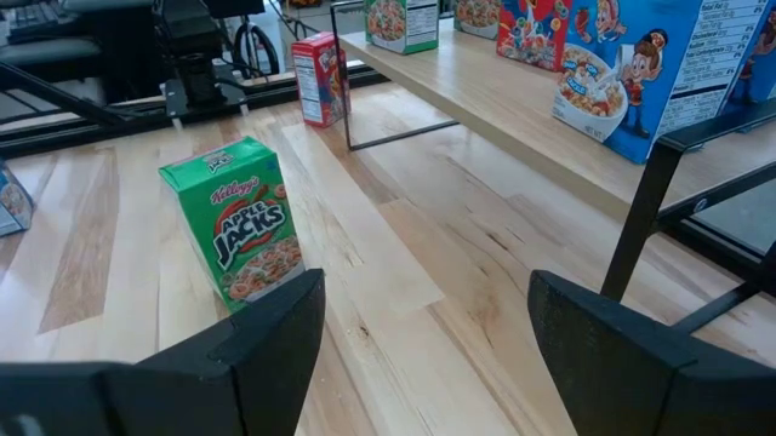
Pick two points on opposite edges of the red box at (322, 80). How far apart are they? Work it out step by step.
Actual size ≈ 12.8 cm
Endpoints: (315, 35), (329, 125)
Apparent size = √((329 − 315)² + (125 − 35)²) = 91 px
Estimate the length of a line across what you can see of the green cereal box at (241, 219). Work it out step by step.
Actual size ≈ 7.3 cm
Endpoints: (193, 242), (286, 199)
Apparent size = √((286 − 193)² + (242 − 199)²) = 102 px
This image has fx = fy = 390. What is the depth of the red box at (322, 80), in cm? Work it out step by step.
Depth = focal length × actual size / apparent size = 390 × 12.8 / 91 = 54.9 cm
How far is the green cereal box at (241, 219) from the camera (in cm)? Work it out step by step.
Depth = focal length × actual size / apparent size = 390 × 7.3 / 102 = 27.9 cm
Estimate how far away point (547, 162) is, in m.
0.211
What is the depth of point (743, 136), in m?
0.217
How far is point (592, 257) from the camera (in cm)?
35.6
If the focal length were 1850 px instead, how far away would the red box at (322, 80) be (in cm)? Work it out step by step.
Depth = focal length × actual size / apparent size = 1850 × 12.8 / 91 = 260.2 cm
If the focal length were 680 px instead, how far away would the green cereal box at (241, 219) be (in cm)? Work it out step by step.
Depth = focal length × actual size / apparent size = 680 × 7.3 / 102 = 48.7 cm
